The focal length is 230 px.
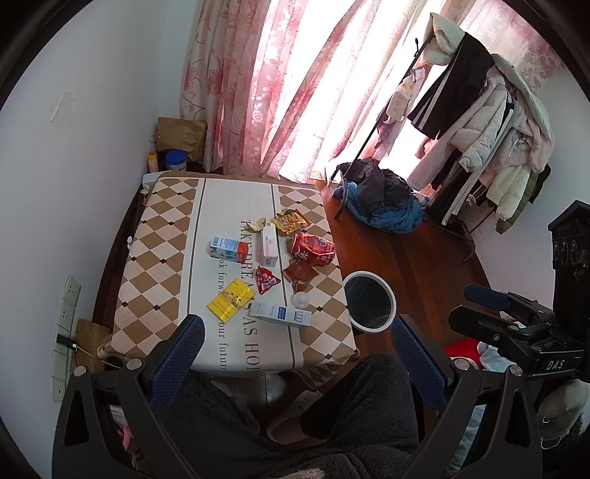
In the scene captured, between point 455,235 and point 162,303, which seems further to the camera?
point 455,235

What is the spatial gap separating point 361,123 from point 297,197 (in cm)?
70.3

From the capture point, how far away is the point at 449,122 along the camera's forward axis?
77.1cm

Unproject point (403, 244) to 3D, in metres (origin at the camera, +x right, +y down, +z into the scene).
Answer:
(0.703, -0.028, 1.354)

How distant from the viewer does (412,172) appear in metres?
1.043

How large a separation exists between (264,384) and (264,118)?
1.092m

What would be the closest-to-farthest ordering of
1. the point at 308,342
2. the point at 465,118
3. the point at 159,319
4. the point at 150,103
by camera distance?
the point at 159,319, the point at 308,342, the point at 465,118, the point at 150,103

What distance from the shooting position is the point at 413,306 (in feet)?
3.589

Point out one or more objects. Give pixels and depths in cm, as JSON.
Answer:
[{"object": "table", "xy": [162, 236], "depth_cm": 45.3}]

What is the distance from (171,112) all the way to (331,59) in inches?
32.45

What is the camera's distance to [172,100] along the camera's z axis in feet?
2.723

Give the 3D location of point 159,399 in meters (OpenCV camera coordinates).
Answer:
(-0.053, 0.059, 0.062)

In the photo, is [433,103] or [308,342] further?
[433,103]

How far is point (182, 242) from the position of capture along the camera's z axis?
1.511 feet

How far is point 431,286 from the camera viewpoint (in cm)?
122.0

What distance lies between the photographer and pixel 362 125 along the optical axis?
1.019 m

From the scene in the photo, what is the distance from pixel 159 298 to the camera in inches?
14.85
